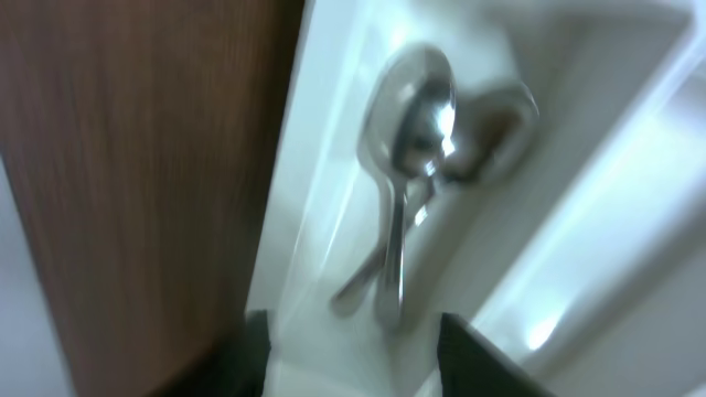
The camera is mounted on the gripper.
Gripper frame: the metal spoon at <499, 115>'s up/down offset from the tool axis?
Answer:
up 3.7 centimetres
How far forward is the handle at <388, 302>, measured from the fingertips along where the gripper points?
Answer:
12.4 centimetres
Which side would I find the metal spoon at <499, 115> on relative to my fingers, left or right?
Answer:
right
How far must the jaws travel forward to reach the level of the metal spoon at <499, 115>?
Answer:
9.5 centimetres
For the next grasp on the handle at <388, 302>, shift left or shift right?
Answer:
right
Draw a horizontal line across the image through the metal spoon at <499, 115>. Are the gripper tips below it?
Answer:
yes
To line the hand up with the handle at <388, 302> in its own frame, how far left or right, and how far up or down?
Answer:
right 2.6 centimetres / down 9.8 centimetres
